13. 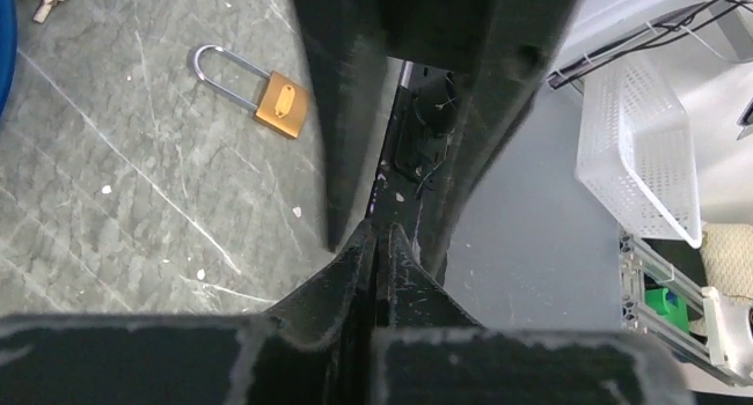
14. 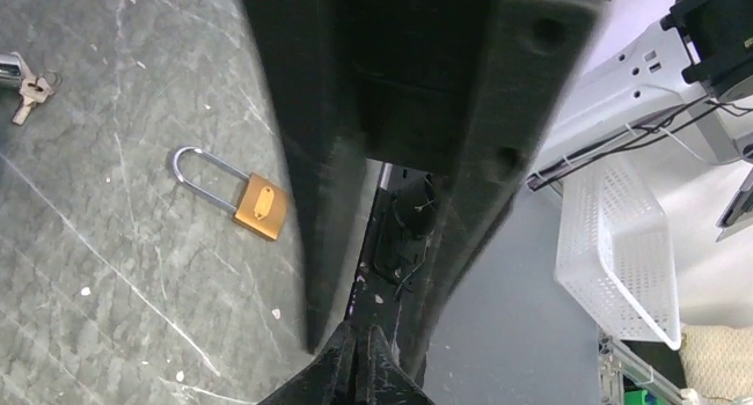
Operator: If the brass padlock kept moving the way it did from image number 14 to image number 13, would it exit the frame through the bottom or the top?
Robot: The top.
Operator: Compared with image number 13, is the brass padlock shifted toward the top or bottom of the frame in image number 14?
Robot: Bottom.
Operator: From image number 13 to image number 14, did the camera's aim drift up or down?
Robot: Up.
